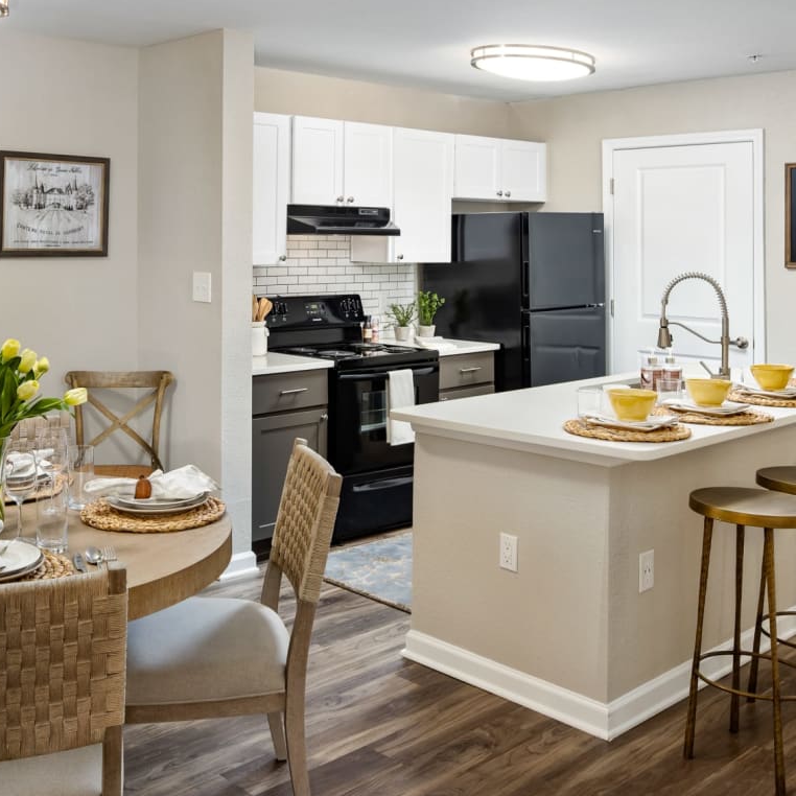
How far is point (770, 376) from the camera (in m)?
3.693
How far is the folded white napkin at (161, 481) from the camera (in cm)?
273.4
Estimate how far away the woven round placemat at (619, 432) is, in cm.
301.8
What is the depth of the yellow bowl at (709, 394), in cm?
335.5
